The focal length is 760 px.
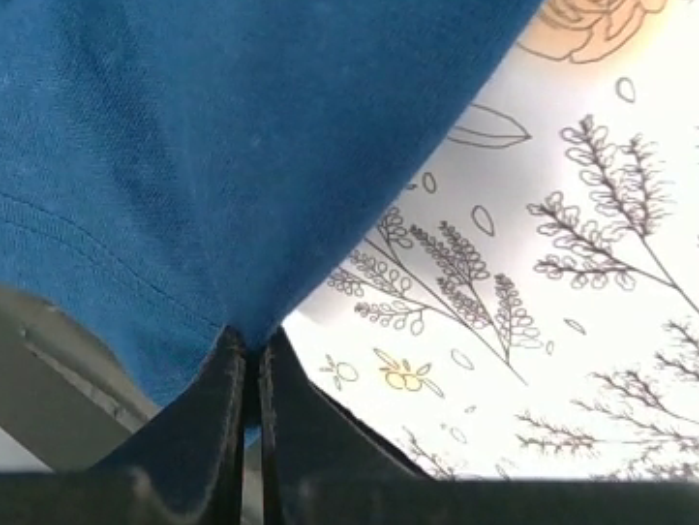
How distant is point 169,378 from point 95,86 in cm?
7.2

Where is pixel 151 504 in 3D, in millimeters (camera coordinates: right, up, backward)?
(-10, -12, -38)

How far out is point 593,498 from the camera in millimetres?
35

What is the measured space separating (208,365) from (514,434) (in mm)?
91

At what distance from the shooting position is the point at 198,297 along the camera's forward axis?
16.6 centimetres

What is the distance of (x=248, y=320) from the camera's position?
5.67 inches

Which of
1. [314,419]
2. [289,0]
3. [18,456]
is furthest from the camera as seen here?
[18,456]

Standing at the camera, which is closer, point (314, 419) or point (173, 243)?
point (314, 419)

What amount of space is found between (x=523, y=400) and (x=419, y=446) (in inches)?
1.32

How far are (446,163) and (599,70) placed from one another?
3.3 cm

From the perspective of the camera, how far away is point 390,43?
0.134 meters

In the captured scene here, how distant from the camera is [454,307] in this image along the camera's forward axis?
17.0 cm

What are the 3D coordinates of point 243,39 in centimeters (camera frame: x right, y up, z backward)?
(-2.0, 4.2, -14.0)

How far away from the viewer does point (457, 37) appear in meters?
0.133

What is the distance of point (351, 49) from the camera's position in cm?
13.6

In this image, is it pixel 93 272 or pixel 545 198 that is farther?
pixel 93 272

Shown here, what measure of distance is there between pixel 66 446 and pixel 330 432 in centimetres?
19.9

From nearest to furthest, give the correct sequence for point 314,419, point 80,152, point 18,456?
point 314,419 < point 80,152 < point 18,456

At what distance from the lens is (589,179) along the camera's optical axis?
0.144 meters

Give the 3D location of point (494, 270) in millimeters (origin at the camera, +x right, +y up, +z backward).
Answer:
(30, -2, -162)

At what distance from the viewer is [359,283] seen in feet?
0.579
